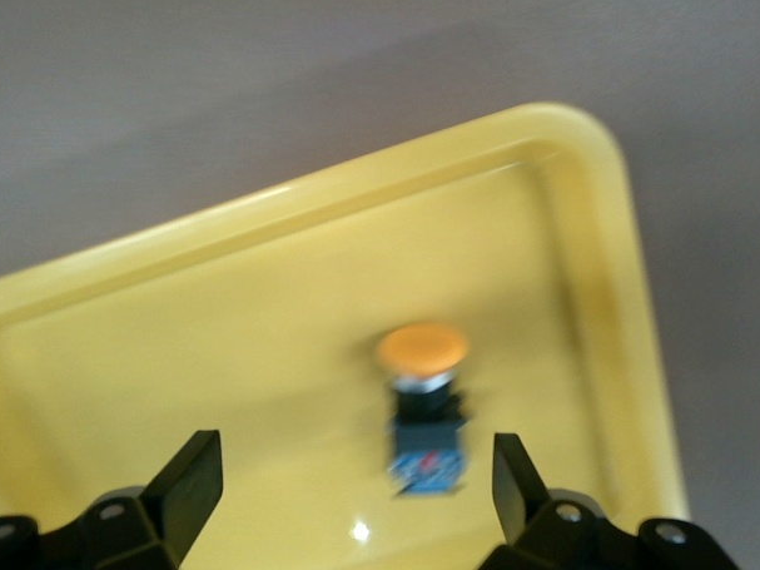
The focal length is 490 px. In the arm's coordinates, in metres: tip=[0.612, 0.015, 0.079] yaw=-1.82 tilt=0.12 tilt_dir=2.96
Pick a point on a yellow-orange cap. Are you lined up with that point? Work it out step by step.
Yellow-orange cap: at (421, 350)
Going straight down, the gripper lands at: (370, 351)
Gap right in the image ≈ 0.024 m
Gap up in the image ≈ 0.009 m
Image right, in the arm's axes = (cos(yaw), sin(yaw)) = (cos(-1.82), sin(-1.82)) = (-0.247, -0.969)
Image up, in the arm's axes = (-sin(yaw), cos(yaw)) = (0.969, -0.247)
Move = gap right × image right + gap up × image up = 0.024 × (-0.247, -0.969) + 0.009 × (0.969, -0.247) = (0.003, -0.025) m
New position = tip + move = (0.612, 0.015) + (0.003, -0.025) = (0.615, -0.010) m
Distance to move = √(0.003² + (-0.025)²) = 0.025 m
Lined up (within 0.02 m)? 0.025 ≥ 0.02, so no
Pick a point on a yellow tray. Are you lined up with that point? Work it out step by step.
Yellow tray: at (234, 318)
Going straight down, the gripper lands at: (370, 351)
Gap right in the image ≈ -0.066 m
Gap up in the image ≈ 0.018 m
Image right, in the arm's axes = (cos(yaw), sin(yaw)) = (cos(-1.82), sin(-1.82)) = (-0.247, -0.969)
Image up, in the arm's axes = (-sin(yaw), cos(yaw)) = (0.969, -0.247)
Move = gap right × image right + gap up × image up = -0.066 × (-0.247, -0.969) + 0.018 × (0.969, -0.247) = (0.034, 0.060) m
New position = tip + move = (0.612, 0.015) + (0.034, 0.060) = (0.646, 0.075) m
Distance to move = √(0.034² + 0.060²) = 0.069 m
Lined up (within 0.02 m)? 0.069 ≥ 0.02, so no
